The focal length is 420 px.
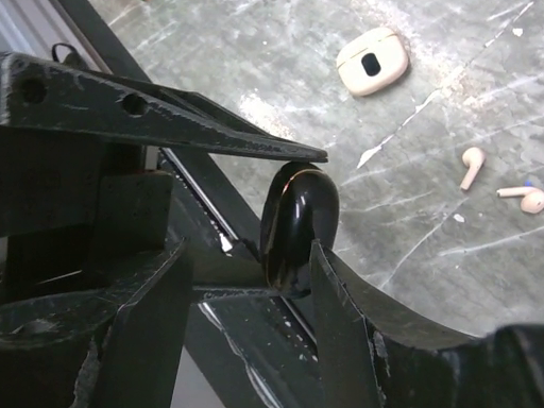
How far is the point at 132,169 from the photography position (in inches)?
7.84

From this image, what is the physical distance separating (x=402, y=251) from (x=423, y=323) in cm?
27.8

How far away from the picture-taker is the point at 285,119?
388 millimetres

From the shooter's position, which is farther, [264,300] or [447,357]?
[264,300]

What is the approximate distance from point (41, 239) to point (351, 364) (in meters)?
0.138

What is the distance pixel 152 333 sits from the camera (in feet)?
0.319

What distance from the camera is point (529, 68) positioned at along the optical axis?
0.302 meters

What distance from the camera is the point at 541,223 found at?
301mm

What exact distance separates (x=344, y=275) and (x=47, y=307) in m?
0.105

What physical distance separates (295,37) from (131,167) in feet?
0.794

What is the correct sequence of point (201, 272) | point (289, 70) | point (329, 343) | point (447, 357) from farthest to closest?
point (289, 70) > point (201, 272) > point (329, 343) > point (447, 357)

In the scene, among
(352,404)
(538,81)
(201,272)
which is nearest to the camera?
(352,404)

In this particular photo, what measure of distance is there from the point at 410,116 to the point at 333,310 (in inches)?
10.98

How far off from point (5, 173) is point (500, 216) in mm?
314

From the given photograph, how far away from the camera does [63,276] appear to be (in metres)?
0.173

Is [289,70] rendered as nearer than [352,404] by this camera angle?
No

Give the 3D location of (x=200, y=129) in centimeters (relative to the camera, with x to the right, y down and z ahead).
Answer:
(-2.7, -2.8, 15.7)

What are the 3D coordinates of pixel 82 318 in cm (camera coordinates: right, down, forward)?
(-3.7, 2.2, 8.0)

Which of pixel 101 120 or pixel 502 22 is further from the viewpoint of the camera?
pixel 502 22

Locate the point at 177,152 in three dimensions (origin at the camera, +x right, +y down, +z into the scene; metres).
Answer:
(-0.102, -0.056, 0.450)

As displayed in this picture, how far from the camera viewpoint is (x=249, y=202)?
408mm

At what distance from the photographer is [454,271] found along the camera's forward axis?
328 millimetres

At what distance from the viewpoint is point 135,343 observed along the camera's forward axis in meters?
0.085
